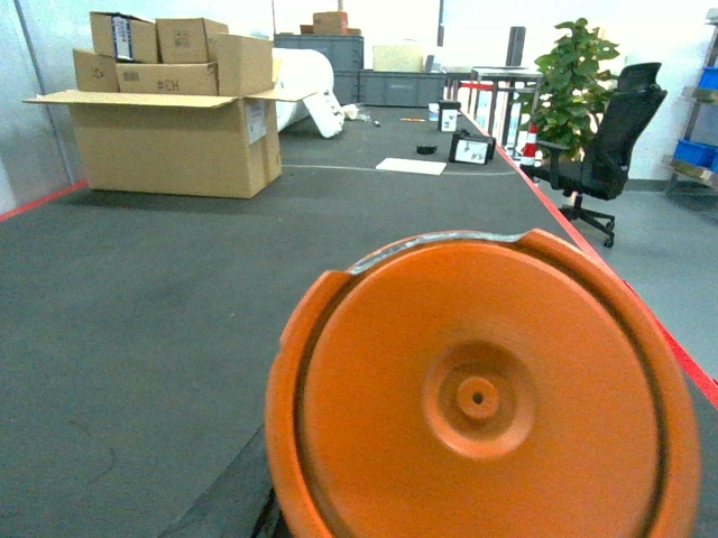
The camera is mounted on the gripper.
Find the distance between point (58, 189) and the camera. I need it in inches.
Roughly 49.0 inches.
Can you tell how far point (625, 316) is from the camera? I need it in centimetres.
Roughly 7.0 centimetres.
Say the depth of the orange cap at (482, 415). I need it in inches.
Roughly 2.9 inches.
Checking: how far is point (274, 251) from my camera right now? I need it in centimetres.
Roughly 89.5 centimetres.
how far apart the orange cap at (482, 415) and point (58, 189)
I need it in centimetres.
Roughly 148.5 centimetres.
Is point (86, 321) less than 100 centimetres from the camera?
Yes.
